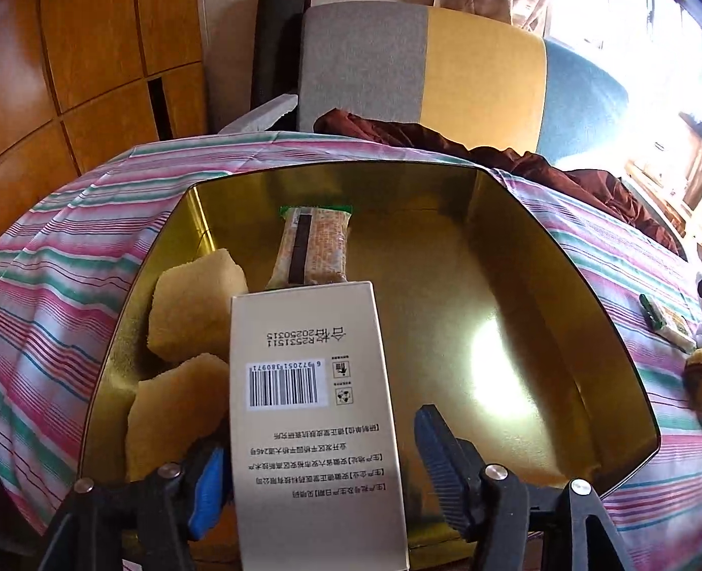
**depth from camera for pixel (571, 191)
Roughly is fine. Don't use digits.**
Sixteen inches.

**How far away does pixel (567, 306) sit from the point where this was shot? Roughly is fine. Don't use digits.**
Seven inches.

**I'd like the distance from the camera to pixel (434, 539). Roughly is fine. Don't use digits.**
Four inches.

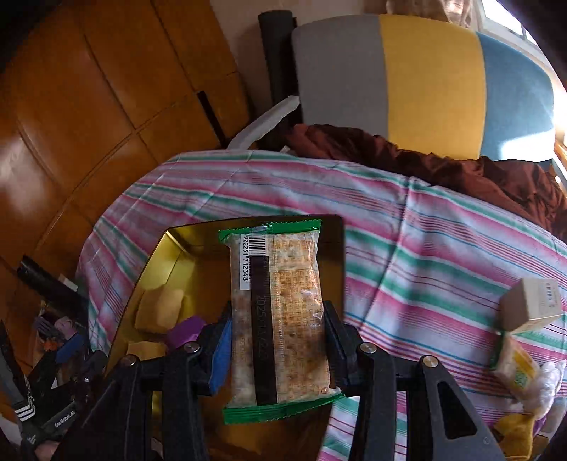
**depth from camera for pixel (454, 168)
Roughly is fine. Don't use digits.**
Ten inches.

**How far away does pixel (144, 187) sit from the point where this was shot? Roughly is fine. Don't use digits.**
Twenty-four inches.

**I'd like the distance from the camera to pixel (320, 66). Roughly is fine. Don't use digits.**
Twenty-four inches.

